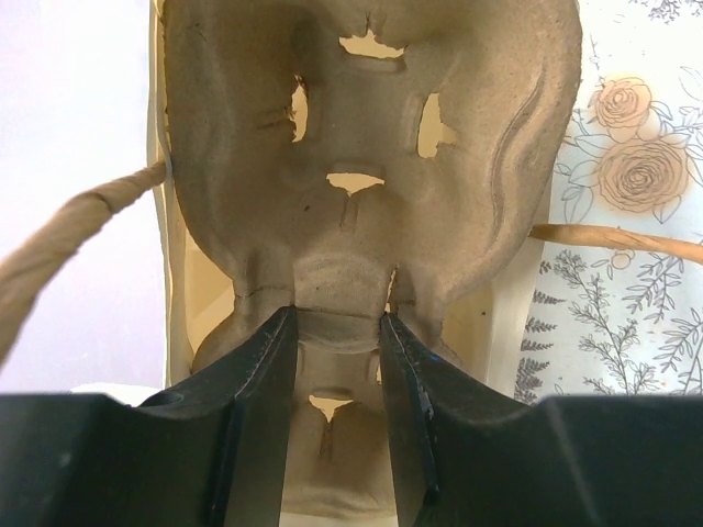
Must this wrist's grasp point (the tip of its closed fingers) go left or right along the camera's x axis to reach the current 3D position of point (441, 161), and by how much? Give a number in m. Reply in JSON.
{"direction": "right", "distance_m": 0.034}

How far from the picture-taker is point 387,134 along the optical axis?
0.499 ft

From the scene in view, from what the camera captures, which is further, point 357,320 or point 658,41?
point 658,41

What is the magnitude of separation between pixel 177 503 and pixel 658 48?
28.8cm

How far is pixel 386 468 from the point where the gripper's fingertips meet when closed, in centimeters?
8.1

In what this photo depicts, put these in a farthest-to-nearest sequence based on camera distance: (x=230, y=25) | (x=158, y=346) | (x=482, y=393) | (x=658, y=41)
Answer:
1. (x=158, y=346)
2. (x=658, y=41)
3. (x=230, y=25)
4. (x=482, y=393)

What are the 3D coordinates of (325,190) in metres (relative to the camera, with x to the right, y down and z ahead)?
(-0.006, -0.028, 0.155)

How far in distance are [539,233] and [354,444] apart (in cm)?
11.5

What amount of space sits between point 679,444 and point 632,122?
10.21 inches

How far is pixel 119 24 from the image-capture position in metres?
0.507

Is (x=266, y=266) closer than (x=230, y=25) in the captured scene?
No

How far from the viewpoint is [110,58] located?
50.0cm

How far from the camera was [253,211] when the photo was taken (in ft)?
0.456

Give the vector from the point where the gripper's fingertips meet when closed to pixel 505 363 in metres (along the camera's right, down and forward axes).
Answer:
(0.061, 0.017, 0.008)

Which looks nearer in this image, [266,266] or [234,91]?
[234,91]

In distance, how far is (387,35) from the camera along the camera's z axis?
5.22 inches

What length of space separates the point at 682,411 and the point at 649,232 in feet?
0.821

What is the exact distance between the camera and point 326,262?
13.4 centimetres

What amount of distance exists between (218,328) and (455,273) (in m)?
0.080

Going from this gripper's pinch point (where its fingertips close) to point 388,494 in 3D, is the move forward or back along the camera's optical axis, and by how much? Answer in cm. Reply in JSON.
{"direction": "forward", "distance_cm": 3.3}

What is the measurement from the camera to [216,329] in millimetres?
145

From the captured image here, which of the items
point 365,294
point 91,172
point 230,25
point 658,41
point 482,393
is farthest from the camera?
point 91,172

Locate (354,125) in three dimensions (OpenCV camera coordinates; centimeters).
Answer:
(0.4, -5.0, 15.2)

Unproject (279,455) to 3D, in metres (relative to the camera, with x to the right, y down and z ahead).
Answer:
(-0.016, 0.048, 0.111)

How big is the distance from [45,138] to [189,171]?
17.30 inches

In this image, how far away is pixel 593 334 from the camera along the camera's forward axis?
0.853 feet

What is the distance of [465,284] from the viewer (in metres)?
0.132
